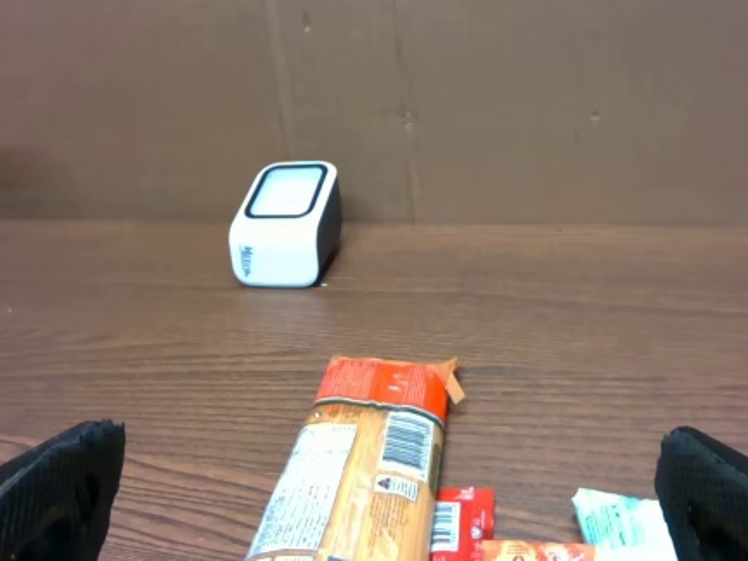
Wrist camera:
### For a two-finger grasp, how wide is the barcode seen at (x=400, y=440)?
1 inch

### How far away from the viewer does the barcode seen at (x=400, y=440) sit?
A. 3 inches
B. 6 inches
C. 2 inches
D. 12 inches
D. 12 inches

